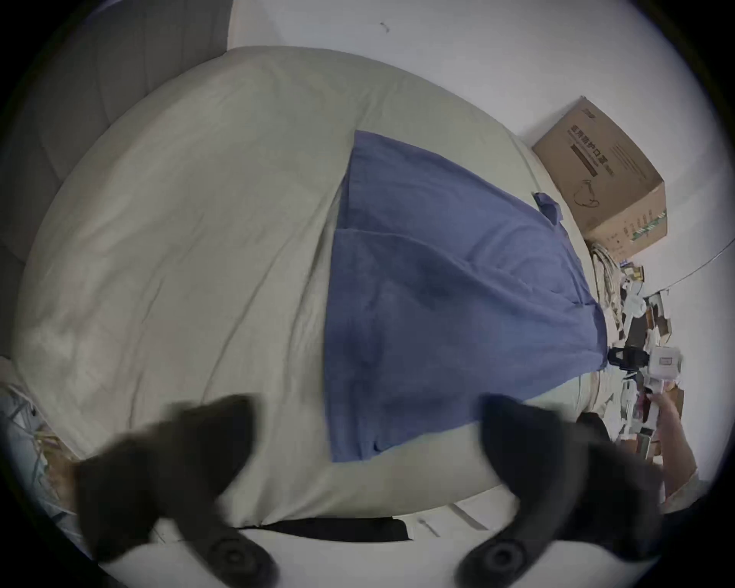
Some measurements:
- How far does the camera sit from point column 371, row 164?
- ~230 millimetres
- Report the point-to-point distance between point column 307, row 291 and point column 523, row 206.
- ~434 millimetres
- Point column 529, row 317 is how far from the camera?
- ~215 millimetres
- Estimate, in the real 3D scene, the distance from point column 344, row 458 to point column 371, row 164.
- ~293 millimetres
